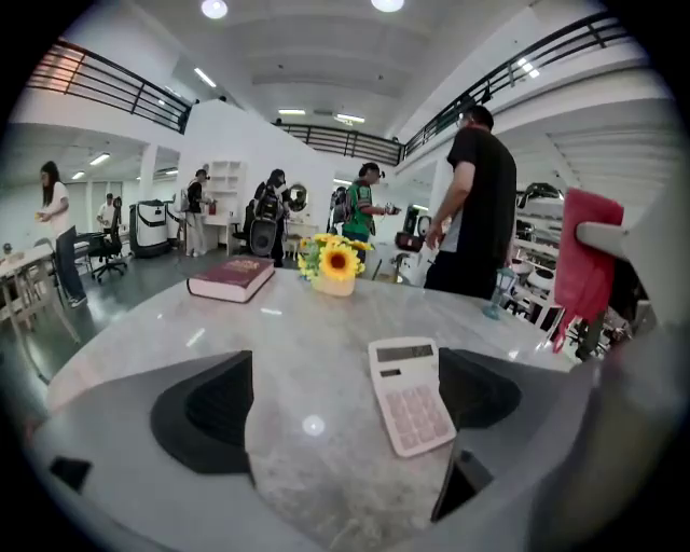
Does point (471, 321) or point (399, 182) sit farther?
point (399, 182)

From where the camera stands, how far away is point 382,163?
4243mm

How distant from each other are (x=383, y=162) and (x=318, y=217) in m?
2.864

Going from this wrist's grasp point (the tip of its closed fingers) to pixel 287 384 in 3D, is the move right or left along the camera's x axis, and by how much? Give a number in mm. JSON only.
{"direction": "left", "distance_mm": 86}

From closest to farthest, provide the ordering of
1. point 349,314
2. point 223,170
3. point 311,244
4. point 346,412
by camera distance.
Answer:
point 346,412
point 349,314
point 311,244
point 223,170

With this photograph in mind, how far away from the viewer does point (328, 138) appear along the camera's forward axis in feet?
12.369

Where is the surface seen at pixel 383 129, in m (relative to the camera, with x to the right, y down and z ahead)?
(1.147, -4.789, 4.262)

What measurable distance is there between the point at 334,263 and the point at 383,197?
17.742ft

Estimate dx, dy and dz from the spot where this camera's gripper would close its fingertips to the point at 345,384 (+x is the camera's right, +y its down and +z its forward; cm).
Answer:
(-1.2, 9.5, 8.5)

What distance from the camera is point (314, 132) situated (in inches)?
142.18

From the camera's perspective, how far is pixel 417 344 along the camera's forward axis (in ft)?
0.768

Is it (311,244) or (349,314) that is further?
(311,244)

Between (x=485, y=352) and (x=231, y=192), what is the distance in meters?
4.085

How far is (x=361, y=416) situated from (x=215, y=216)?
147.05 inches

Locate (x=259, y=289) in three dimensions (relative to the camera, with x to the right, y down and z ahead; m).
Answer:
(-0.234, 0.039, 0.396)

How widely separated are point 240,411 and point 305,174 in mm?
3622

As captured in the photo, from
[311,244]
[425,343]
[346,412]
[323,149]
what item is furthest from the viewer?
[323,149]

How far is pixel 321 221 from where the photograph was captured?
3.355 m

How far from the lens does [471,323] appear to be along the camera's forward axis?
0.401m

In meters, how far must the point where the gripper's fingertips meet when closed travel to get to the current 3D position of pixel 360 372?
0.142

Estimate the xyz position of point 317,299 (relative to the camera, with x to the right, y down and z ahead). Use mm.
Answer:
(-79, 63, 409)

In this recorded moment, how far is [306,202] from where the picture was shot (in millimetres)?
3137

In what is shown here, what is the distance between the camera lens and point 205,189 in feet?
8.328

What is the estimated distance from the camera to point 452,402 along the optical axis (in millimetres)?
76

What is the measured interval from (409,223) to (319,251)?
5.645 meters

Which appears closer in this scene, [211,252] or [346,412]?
[346,412]

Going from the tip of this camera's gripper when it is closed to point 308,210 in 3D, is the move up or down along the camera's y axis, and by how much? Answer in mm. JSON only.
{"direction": "up", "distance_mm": 1389}
